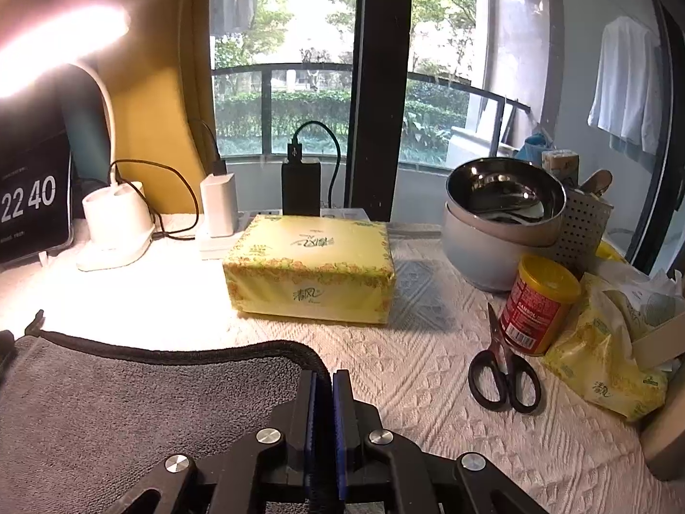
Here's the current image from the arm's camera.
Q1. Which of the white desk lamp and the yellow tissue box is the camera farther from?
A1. white desk lamp

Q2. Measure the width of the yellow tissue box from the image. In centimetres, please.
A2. 11.7

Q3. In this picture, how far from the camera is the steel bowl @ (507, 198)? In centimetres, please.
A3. 23.7

